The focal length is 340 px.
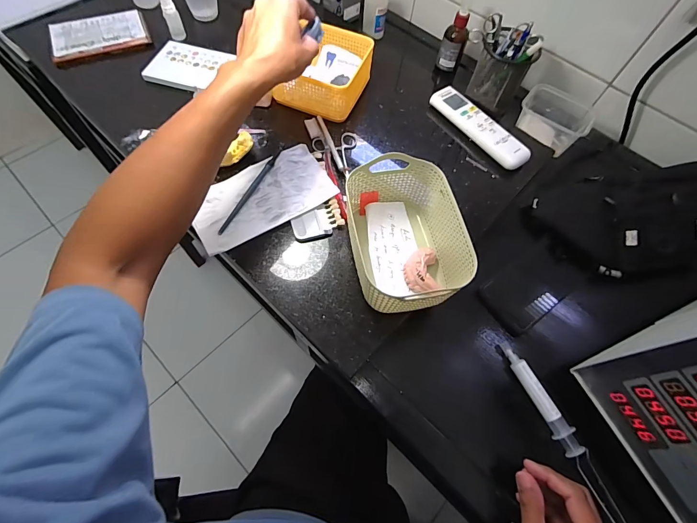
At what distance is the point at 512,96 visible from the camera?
1.868ft

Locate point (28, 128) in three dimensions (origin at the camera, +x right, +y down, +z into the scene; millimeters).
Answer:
(-1356, -563, 1435)

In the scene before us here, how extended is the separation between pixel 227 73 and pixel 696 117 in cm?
72.7

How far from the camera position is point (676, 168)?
492 mm

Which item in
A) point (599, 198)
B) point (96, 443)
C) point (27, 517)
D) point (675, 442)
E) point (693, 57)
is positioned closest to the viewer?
point (27, 517)

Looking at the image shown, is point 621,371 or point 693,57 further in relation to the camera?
point 693,57

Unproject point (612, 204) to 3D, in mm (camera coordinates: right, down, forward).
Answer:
(329, -71, 423)

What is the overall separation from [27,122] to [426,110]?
175.0 centimetres

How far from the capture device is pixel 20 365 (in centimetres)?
20.3

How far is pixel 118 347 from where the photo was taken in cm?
22.7

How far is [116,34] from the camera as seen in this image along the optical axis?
575mm

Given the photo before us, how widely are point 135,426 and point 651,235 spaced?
0.569 m

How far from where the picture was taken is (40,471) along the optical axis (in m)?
0.170

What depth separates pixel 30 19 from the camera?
0.660 m

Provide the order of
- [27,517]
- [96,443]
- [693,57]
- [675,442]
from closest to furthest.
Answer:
[27,517] → [96,443] → [675,442] → [693,57]

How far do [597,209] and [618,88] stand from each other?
259 mm

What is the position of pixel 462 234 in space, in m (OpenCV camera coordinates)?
(0.124, -0.029, 0.369)

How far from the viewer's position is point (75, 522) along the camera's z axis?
6.39 inches

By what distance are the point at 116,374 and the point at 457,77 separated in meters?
0.712

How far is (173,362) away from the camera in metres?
1.185

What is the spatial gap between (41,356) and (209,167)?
195mm

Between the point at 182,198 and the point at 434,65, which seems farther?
the point at 434,65

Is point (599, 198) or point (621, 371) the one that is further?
point (599, 198)
